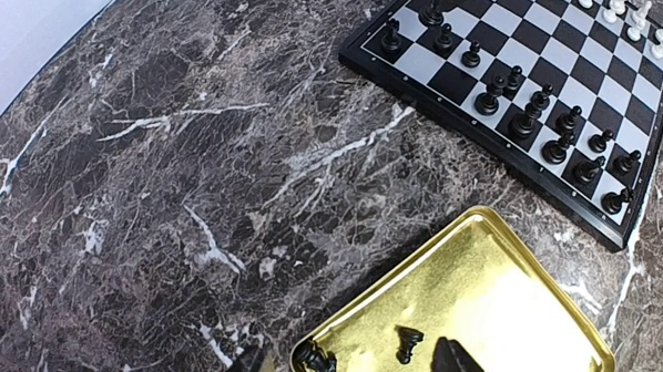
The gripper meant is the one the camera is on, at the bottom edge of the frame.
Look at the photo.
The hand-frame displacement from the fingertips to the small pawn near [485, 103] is 10.2 centimetres to the right, 1.6 centimetres up and 20.3 centimetres forward.
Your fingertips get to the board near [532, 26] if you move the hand 17.2 centimetres to the right, 7.5 centimetres up and 27.3 centimetres forward.
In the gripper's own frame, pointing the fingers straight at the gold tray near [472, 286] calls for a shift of 8.6 centimetres to the right and 9.2 centimetres down.
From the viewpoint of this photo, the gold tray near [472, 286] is 24.3 centimetres away.
